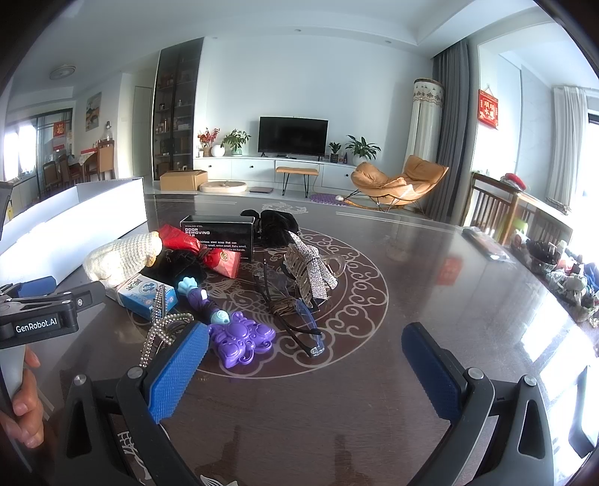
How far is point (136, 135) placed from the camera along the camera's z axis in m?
3.08

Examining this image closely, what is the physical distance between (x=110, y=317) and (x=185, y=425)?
0.514 feet

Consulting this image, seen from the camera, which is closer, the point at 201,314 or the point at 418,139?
the point at 201,314

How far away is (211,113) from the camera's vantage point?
9.149 ft

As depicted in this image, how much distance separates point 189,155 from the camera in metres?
3.08

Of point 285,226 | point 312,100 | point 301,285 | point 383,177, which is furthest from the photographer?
point 312,100

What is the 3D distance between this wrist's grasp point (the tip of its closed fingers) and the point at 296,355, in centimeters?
7.5

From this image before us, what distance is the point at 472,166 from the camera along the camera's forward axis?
5.901ft

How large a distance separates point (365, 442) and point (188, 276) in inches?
9.32

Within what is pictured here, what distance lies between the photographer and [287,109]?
266.8 centimetres

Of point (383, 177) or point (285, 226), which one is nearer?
point (285, 226)

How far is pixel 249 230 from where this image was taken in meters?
0.29

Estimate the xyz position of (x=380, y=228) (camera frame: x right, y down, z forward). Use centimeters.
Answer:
(16.9, -6.5, 49.0)

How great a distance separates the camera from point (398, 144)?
2690 mm

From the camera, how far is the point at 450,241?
0.47 metres

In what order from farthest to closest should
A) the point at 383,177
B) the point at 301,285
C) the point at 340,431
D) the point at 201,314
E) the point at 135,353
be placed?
the point at 383,177 > the point at 301,285 > the point at 201,314 > the point at 135,353 > the point at 340,431

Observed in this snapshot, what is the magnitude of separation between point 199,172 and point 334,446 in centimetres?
332.1

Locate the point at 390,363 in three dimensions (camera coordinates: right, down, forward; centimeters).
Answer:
(7.7, 9.5, 18.2)

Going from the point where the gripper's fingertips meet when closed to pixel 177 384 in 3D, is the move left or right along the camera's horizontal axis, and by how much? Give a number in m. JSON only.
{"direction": "left", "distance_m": 0.049}

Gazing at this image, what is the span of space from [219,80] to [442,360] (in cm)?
385.4

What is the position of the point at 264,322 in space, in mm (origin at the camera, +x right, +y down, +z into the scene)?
(-39, 64, 218)

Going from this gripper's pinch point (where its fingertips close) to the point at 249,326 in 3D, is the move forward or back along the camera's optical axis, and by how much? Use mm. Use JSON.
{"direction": "forward", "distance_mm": 58}

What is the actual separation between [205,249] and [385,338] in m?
0.23

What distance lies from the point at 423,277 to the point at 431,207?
8.815 feet

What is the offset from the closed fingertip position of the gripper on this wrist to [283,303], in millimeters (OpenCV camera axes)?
(-24, 12, 111)

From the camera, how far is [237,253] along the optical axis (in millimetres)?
298

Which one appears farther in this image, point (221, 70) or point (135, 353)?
point (221, 70)
